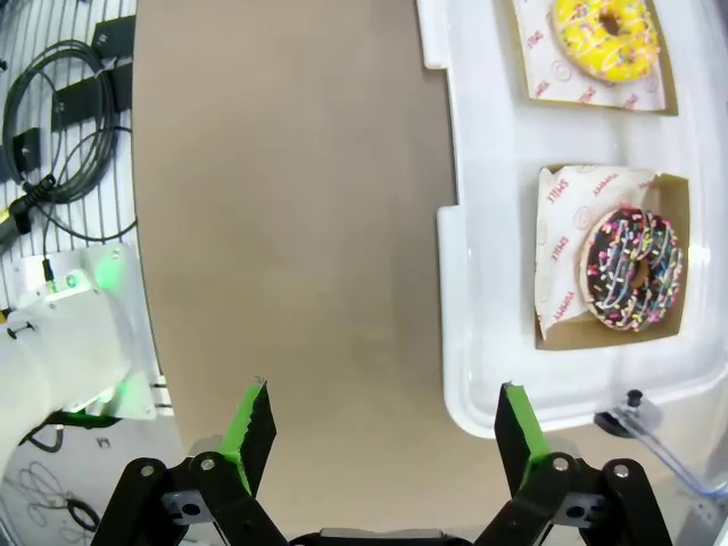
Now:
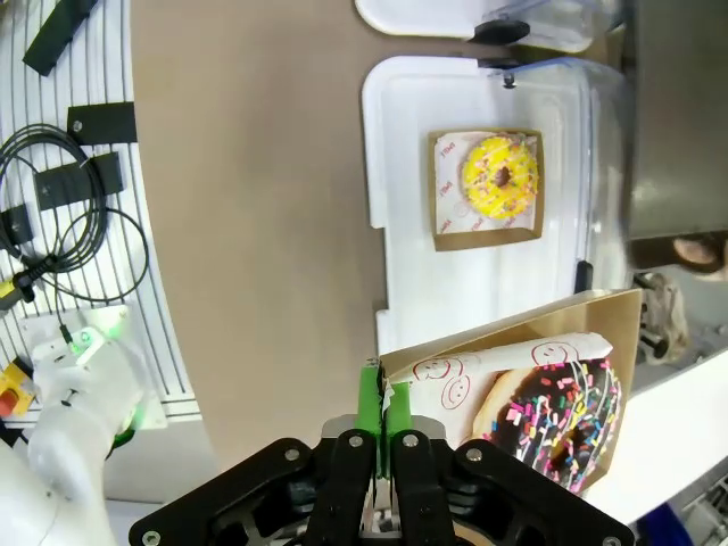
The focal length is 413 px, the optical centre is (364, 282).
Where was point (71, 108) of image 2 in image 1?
[99, 23]
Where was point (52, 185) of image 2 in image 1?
[67, 102]
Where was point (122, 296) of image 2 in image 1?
[120, 234]
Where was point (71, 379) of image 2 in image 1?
[31, 312]
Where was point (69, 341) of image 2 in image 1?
[50, 280]
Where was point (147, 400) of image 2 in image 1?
[133, 378]
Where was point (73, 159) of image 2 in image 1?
[91, 73]
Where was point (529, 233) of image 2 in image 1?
[661, 112]
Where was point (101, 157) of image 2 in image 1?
[119, 69]
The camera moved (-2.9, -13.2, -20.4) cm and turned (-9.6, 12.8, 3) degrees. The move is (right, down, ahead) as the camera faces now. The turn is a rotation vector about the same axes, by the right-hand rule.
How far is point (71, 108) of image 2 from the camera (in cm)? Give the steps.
In image 1: (99, 23)
Lens distortion: too large to triangulate
Depth ≈ 44.7 cm
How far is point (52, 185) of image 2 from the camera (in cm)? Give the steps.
In image 1: (67, 102)
Lens distortion: too large to triangulate
Depth ≈ 47.4 cm
